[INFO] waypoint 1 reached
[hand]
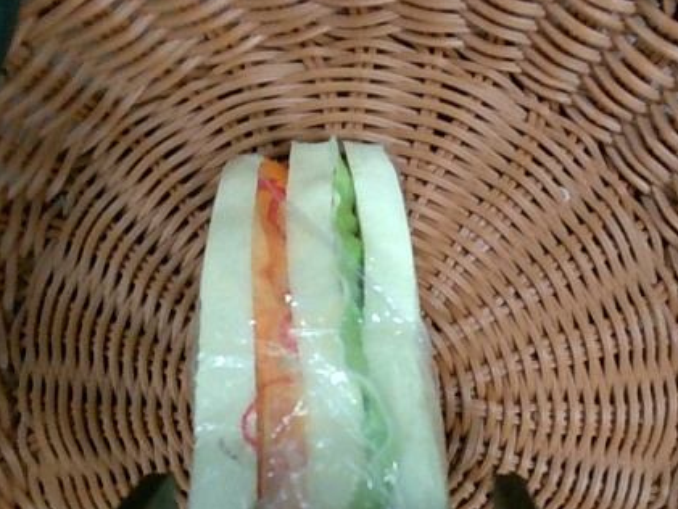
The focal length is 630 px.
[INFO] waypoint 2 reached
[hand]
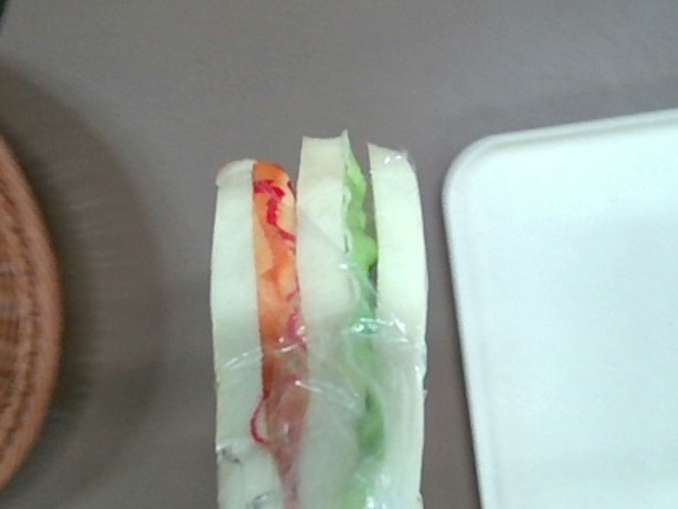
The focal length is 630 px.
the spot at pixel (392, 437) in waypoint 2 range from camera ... 4.3 inches
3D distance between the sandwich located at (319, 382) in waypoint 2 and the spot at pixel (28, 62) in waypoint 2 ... 13.7 inches
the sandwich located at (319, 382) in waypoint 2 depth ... 4.3 inches
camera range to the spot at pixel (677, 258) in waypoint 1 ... 7.2 inches
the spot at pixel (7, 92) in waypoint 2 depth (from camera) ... 15.0 inches
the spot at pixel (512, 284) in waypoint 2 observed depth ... 13.6 inches
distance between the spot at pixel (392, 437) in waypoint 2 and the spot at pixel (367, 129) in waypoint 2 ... 10.5 inches
